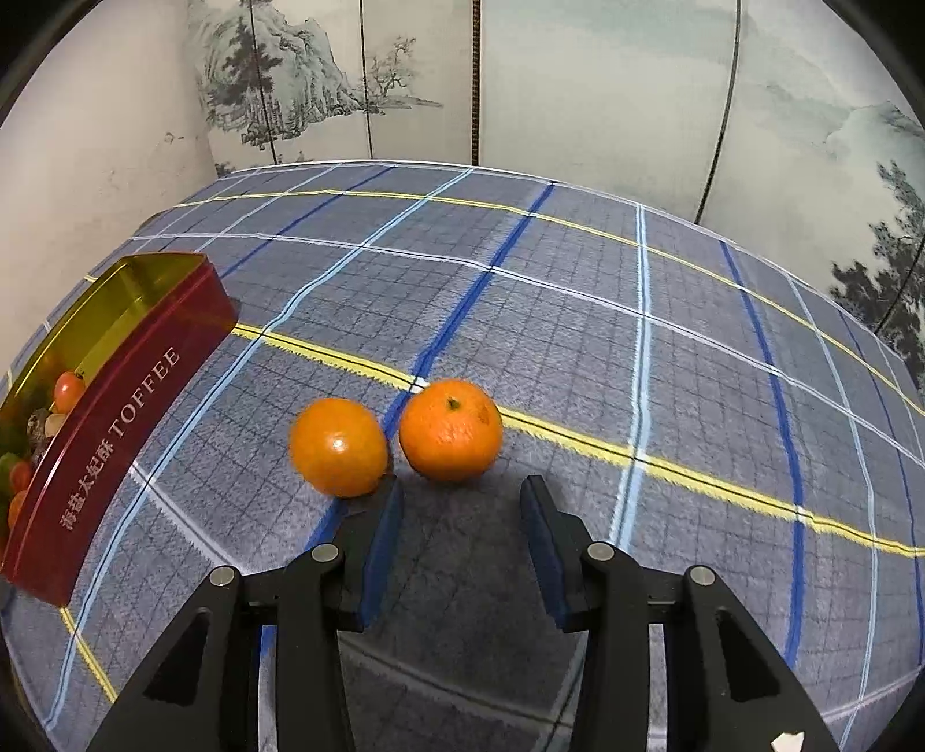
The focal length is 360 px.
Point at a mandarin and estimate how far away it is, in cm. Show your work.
Pixel: (451, 429)
Opposite edges: (399, 439), (501, 422)
Size in the image = √((501 − 399)² + (439 − 422)²) = 103 px
True size ≈ 3.6 cm
Distance = focal length × true size / size in the image = 360 × 3.6 / 103 = 12.6 cm
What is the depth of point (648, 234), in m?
0.278
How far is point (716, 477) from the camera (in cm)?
12.9
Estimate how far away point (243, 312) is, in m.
0.202
